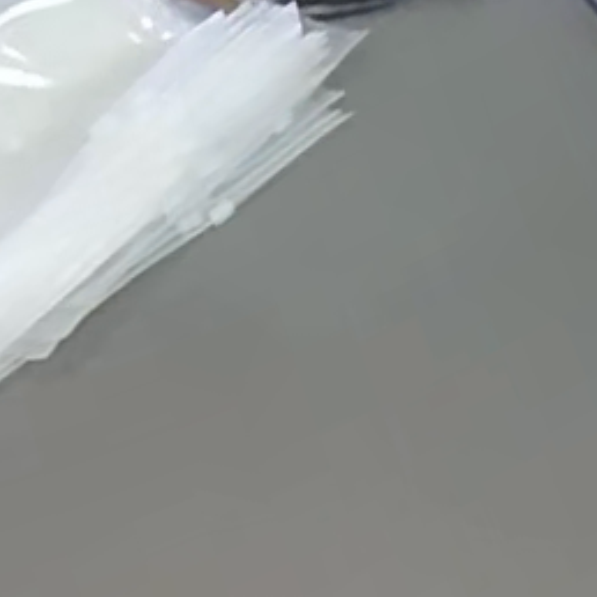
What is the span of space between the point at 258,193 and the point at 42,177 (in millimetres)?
92

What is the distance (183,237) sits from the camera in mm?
565

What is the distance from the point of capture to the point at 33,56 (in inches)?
24.72

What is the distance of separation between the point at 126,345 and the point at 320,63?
166mm

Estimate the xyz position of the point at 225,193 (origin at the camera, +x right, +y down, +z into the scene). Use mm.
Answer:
(-32, -46, 578)

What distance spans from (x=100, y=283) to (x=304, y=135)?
0.126 metres

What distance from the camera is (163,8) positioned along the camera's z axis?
0.656 m

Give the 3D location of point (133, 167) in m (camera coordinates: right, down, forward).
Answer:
(-0.068, -0.054, 0.546)

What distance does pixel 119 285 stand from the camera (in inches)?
21.31

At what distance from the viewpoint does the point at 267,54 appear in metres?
0.587

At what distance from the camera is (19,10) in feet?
2.132

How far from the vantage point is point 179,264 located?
0.555 meters

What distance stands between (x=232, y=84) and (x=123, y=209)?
3.07 inches

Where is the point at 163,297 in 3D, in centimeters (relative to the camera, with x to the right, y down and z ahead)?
(-5.6, -0.1, 54.8)

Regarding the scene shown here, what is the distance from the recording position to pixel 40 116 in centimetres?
59.8

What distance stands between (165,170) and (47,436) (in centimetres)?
12.0

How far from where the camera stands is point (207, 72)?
572 mm

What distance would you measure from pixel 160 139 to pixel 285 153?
67mm
